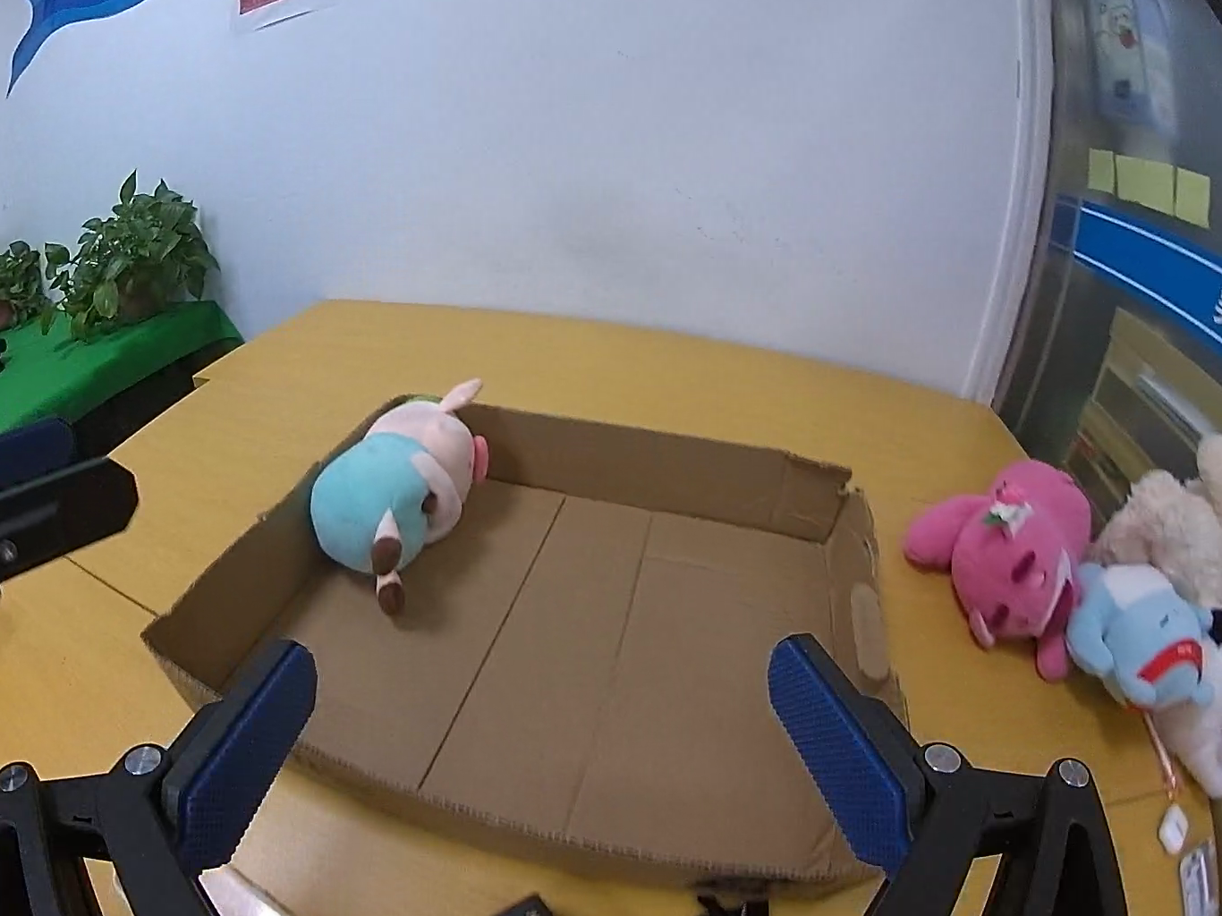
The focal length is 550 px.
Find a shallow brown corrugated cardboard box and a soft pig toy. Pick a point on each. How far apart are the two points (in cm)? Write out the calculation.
Shallow brown corrugated cardboard box: at (539, 665), depth ≈ 36.5 cm
Soft pig toy: at (404, 493), depth ≈ 38.3 cm
Gap across the image ≈ 15.2 cm
Depth gap = 38.3 − 36.5 = 1.8 cm
Straight-line distance = √(gap across the image² + depth gap²) = √(15.2² + 1.8²) = 15.3 cm
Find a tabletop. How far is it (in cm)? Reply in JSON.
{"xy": [629, 370], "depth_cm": 76.6}
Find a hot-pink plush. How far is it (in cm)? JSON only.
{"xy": [1004, 555], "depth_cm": 33.2}
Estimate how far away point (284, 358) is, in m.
0.806
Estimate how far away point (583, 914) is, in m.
0.227
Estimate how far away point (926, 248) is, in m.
0.686
